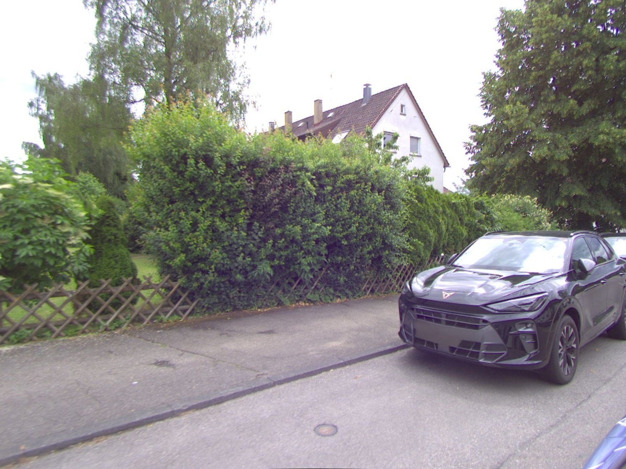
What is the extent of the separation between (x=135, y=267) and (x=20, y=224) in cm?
172

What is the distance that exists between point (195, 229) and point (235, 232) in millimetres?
611

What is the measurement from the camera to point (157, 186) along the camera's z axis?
606 centimetres

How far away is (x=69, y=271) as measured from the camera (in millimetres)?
5739

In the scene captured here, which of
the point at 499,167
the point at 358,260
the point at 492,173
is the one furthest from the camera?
the point at 492,173

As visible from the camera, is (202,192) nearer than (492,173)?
Yes

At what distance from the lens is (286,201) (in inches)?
273

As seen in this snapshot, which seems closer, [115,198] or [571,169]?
[115,198]

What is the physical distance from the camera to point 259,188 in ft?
21.8

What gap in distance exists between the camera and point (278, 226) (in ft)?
22.9

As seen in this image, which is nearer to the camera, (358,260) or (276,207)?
(276,207)

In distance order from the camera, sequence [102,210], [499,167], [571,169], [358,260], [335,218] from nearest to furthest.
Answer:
[102,210]
[335,218]
[358,260]
[571,169]
[499,167]

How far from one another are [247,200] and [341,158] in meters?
2.28

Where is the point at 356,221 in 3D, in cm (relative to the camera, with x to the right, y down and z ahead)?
(88, -26, 790)

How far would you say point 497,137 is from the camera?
73.5ft

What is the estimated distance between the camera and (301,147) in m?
6.83

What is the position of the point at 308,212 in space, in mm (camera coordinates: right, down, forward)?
(-85, -392, 7186)

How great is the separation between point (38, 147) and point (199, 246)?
4551 centimetres

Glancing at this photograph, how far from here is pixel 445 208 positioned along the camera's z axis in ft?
34.9

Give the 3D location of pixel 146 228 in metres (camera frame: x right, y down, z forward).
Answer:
(-2.83, -0.09, 6.65)

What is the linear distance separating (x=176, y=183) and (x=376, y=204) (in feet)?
13.6

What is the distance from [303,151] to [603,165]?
781 inches

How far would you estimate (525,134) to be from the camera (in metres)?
18.7
